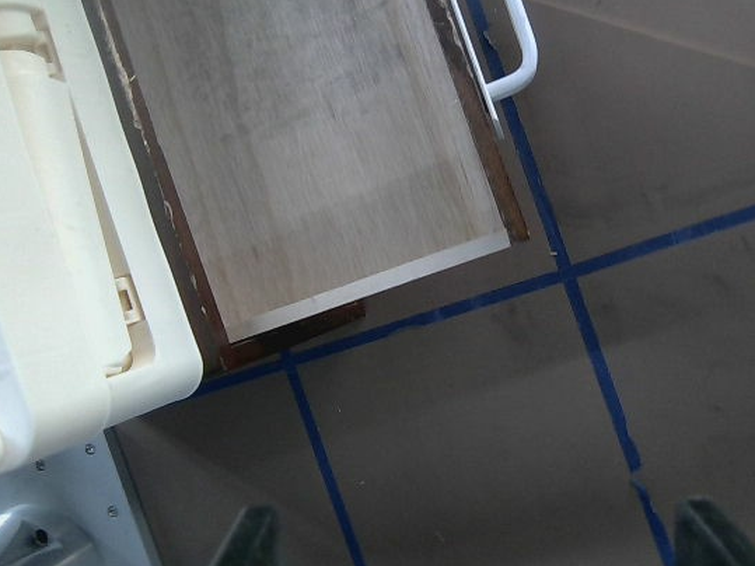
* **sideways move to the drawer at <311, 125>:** Left: 8 cm
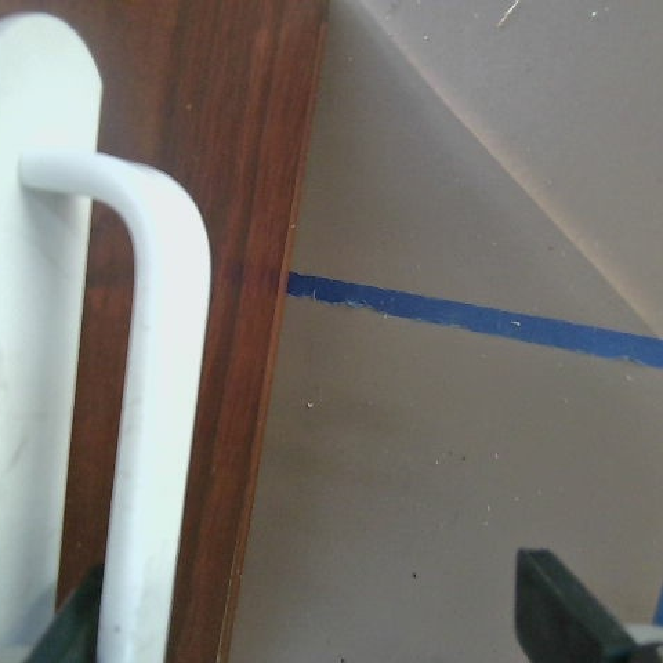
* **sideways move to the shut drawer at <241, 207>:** Left: 2 cm
